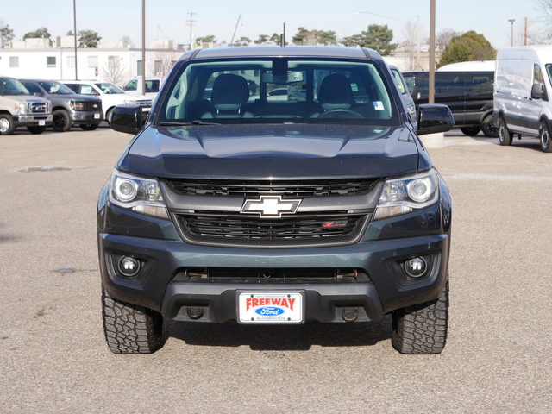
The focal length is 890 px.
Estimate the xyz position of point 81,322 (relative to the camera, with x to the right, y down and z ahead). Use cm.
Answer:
(-127, 75, 585)

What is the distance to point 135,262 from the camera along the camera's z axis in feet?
15.0

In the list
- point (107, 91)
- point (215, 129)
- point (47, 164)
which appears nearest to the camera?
point (215, 129)

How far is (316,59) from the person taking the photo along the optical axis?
20.1ft

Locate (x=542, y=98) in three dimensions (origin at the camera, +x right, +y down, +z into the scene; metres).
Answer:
(5.59, -2.27, 18.78)

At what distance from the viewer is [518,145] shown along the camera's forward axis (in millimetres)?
22047

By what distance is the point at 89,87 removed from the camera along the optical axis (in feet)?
108

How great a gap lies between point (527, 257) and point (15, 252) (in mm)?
4675

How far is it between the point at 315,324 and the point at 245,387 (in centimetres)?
130

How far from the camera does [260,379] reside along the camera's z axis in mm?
4699

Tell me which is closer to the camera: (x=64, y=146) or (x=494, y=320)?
(x=494, y=320)

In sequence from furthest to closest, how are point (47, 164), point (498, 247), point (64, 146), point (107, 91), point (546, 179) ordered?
point (107, 91) > point (64, 146) > point (47, 164) > point (546, 179) > point (498, 247)

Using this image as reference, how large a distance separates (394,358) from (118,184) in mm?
1831

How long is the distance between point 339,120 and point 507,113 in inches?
653

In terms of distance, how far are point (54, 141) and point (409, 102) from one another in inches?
454

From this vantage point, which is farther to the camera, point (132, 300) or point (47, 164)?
point (47, 164)

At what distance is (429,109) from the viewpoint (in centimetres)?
598

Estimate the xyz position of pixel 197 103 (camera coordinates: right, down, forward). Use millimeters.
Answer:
(-512, -682, 5867)

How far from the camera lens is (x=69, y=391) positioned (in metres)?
4.53

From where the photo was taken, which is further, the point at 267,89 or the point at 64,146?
the point at 64,146

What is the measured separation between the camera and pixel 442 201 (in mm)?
4688

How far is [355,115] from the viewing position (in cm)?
569

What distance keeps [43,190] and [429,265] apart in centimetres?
979
